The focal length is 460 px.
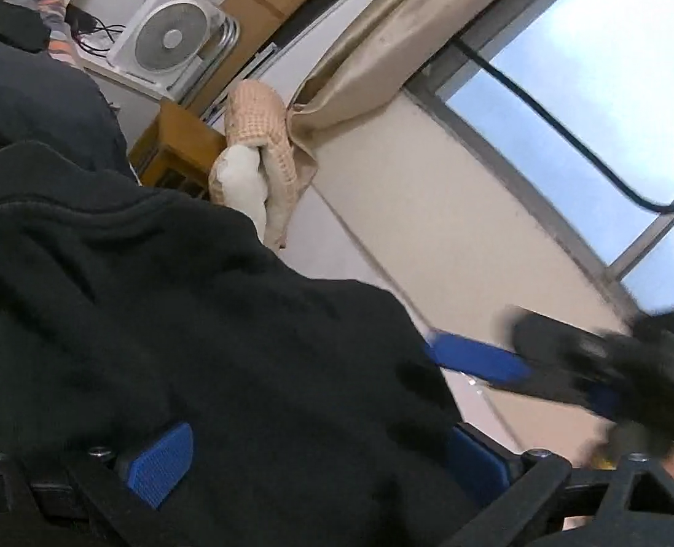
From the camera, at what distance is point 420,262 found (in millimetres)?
1172

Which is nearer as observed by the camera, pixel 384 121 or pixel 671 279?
pixel 671 279

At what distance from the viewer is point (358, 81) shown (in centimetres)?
114.4

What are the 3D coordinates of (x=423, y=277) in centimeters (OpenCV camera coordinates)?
(22.1, 0.8, 116.4)

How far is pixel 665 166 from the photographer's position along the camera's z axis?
0.978m

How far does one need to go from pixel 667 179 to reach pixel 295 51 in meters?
1.178

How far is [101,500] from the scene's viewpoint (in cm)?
6.8

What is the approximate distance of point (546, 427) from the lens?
3.228ft

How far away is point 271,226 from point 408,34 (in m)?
0.635

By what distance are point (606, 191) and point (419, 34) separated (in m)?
0.640

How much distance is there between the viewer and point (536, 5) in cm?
120.4

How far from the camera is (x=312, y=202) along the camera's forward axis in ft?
4.290

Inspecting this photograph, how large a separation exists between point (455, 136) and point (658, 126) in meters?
0.598

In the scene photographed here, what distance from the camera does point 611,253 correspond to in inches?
40.57

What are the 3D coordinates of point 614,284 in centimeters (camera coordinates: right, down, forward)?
(69.2, 1.3, 99.8)

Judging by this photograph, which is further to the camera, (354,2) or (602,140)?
(354,2)

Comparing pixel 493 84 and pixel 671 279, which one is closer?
pixel 671 279

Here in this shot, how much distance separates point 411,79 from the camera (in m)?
1.253

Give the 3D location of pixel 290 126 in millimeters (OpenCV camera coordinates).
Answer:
(-117, -387, 1162)

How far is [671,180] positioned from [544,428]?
0.737 metres

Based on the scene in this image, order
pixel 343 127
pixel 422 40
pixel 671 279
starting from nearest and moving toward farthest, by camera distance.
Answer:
pixel 671 279 → pixel 422 40 → pixel 343 127

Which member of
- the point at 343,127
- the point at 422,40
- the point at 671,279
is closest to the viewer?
the point at 671,279

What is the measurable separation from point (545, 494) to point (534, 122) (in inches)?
51.22
